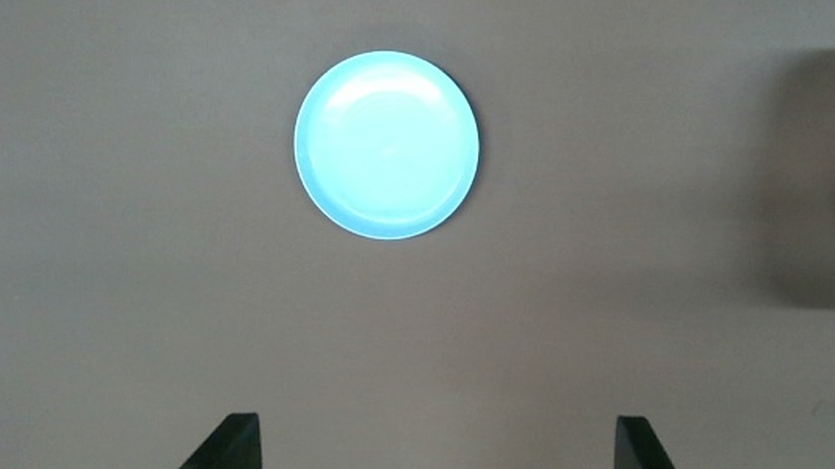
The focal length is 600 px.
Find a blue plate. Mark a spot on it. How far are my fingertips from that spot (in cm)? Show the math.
Where the fingertips would meet: at (437, 450), depth ≈ 16.4 cm
Blue plate: at (387, 145), depth ≈ 60.7 cm
Ahead = object depth - fingertip depth = 60.7 - 16.4 = 44.3 cm
Right of the fingertips ≈ -7.8 cm
Down from the fingertips ≈ -14.0 cm
Total distance = sqrt(ahead^2 + right^2 + down^2) = sqrt(44.3^2 + (-7.8)^2 + (-14.0)^2) = 47.1 cm
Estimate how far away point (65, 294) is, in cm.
66.4
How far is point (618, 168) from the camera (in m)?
0.602
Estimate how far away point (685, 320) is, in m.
0.623
